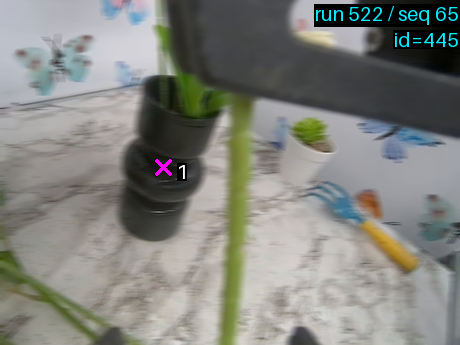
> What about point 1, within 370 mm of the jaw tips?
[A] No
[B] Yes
[B]
